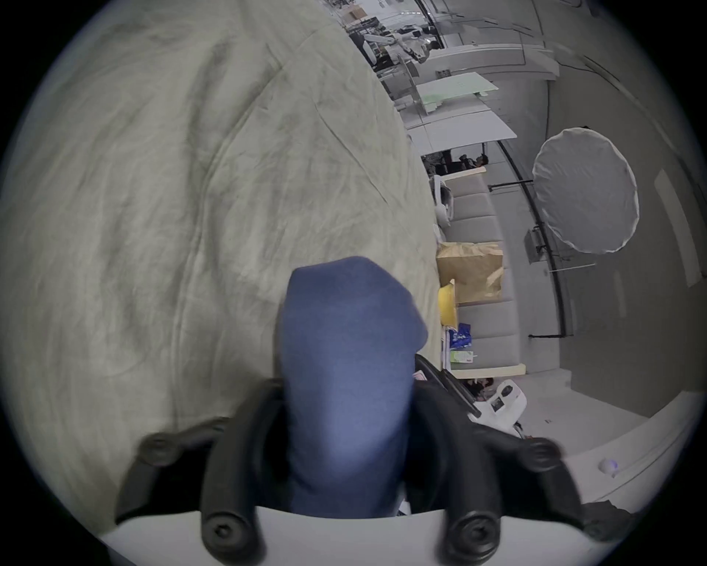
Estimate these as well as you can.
Looking at this photo, what's the depth of the spot at (x=479, y=413), in centimetres?

15.7 centimeters.

Which one is less deep in the scene, the spot at (x=420, y=209) or the spot at (x=489, y=365)?

The spot at (x=420, y=209).

Note to self: check how much farther the spot at (x=491, y=329) is from the camera than the spot at (x=264, y=395). In centimetres, please.

77.2 centimeters.

the spot at (x=439, y=115) or the spot at (x=269, y=296) nearer to camera

The spot at (x=269, y=296).

